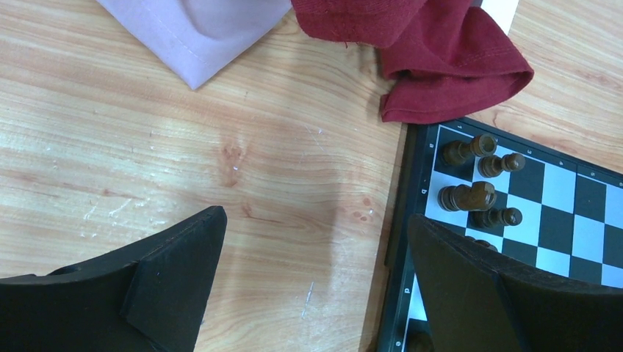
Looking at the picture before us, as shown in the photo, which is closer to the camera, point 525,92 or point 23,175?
point 23,175

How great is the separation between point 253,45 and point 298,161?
80 millimetres

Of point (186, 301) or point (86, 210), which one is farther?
point (86, 210)

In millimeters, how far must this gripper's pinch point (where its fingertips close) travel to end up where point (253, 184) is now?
60

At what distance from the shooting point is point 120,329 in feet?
0.236

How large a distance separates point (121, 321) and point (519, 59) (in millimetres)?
238

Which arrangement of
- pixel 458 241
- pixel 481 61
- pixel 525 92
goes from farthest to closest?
pixel 525 92 > pixel 481 61 > pixel 458 241

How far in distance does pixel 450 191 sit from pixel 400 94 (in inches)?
2.75

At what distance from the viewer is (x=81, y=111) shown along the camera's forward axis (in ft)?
0.564

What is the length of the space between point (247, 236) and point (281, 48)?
4.82 inches

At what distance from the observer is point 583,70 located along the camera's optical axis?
0.283 m

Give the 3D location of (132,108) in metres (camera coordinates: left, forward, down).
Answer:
(0.105, 0.179, -0.041)

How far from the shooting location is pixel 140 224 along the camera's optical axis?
0.174 m

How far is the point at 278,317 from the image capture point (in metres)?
0.188

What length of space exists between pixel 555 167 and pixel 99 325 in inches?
11.35

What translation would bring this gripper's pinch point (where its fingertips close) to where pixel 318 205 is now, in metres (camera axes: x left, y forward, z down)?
(-0.002, 0.053, -0.002)

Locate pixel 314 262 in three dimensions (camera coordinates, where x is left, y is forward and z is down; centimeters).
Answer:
(0.1, 19.8, 5.2)

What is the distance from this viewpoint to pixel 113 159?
0.570 feet

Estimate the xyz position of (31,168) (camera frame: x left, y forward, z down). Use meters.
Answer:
(0.149, 0.163, -0.006)

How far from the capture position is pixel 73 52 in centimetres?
17.4

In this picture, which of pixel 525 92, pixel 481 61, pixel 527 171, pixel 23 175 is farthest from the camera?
pixel 525 92

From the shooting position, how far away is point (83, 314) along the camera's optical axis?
2.36 inches

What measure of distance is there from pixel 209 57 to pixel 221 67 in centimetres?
1.1

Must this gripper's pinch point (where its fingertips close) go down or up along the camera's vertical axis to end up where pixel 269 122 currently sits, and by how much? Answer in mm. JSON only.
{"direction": "up", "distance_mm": 54}

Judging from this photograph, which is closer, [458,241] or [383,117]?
[458,241]

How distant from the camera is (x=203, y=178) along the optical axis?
18.5 centimetres

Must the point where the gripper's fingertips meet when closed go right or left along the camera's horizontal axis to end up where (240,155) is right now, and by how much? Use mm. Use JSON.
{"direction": "left", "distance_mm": 46}
